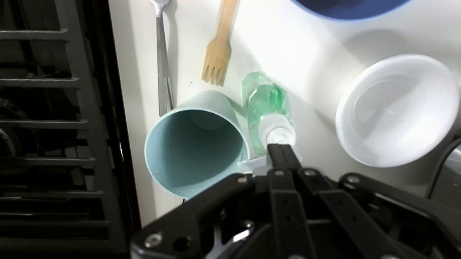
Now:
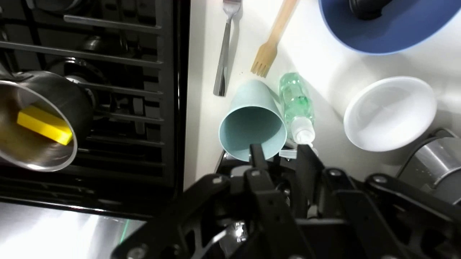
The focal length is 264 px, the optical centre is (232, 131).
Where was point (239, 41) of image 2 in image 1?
[179, 41]
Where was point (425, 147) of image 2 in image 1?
[457, 151]
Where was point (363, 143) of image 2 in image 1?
[370, 158]
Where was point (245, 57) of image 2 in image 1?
[191, 61]
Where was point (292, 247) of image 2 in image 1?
on the gripper
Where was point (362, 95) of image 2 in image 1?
[354, 89]
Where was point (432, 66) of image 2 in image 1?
[439, 41]
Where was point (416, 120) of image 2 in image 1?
[435, 116]
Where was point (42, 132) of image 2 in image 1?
out of view
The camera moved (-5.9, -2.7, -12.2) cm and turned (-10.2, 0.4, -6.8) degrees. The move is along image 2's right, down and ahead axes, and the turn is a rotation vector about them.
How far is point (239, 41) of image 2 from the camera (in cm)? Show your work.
In image 1: (179, 41)
Lens distortion: small
Without the rotation = (179, 41) rotated by (10.2, -0.4, 6.8) degrees = (187, -22)
Parallax in y = -22 - 41 = -63 px
Pixels from centre = -22 - 131 = -153 px
Depth = (focal length · move down - pixels from centre · move ahead) / parallax = (264 · (-2.7) - (-153) · (-12.2)) / (-63) = (-712.8 - 1866.6) / (-63) = -2579.4 / (-63) = 40.9 cm
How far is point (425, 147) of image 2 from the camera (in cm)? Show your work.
In image 1: (457, 151)
Lens distortion: small
Without the rotation = (457, 151) rotated by (10.2, -0.4, 6.8) degrees = (451, 130)
Parallax in x = 451 - 425 = 26 px
Pixels from centre = 451 - 232 = 219 px
Depth = (focal length · move right - pixels from centre · move ahead) / parallax = (264 · (-5.9) - 219 · (-12.2)) / 26 = (-1557.6 - (-2671.8)) / 26 = 1114.2 / 26 = 42.9 cm
